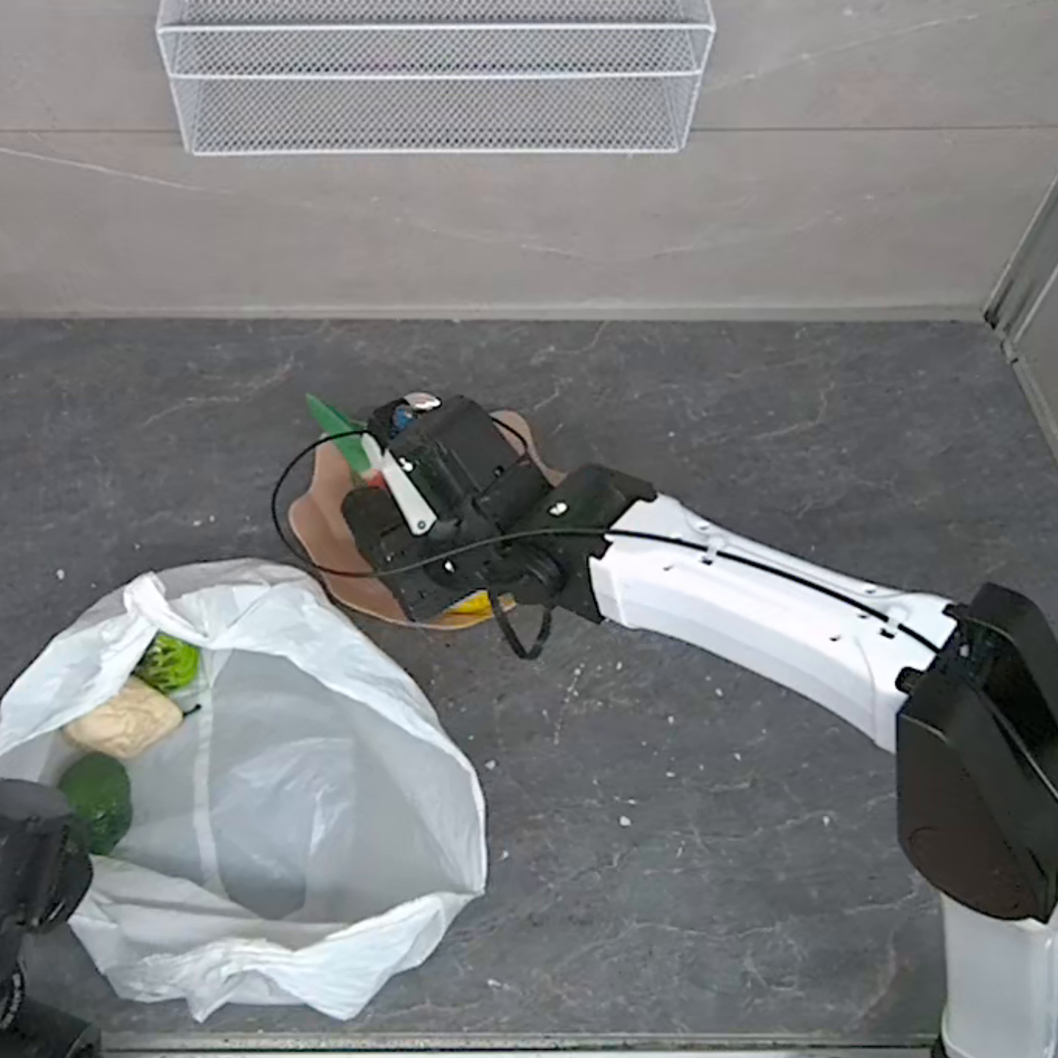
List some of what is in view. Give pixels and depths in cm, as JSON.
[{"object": "white wire mesh basket", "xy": [463, 65], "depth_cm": 89.8}]
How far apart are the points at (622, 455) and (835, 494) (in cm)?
20.5
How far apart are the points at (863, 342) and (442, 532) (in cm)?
68.0
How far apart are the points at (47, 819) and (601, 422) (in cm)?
71.1
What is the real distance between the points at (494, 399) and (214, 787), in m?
0.475
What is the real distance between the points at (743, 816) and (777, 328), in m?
0.539
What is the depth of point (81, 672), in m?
0.710
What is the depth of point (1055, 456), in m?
1.175
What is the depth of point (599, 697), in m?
0.949
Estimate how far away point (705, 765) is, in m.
0.913
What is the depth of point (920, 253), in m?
1.202
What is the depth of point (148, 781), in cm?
91.3
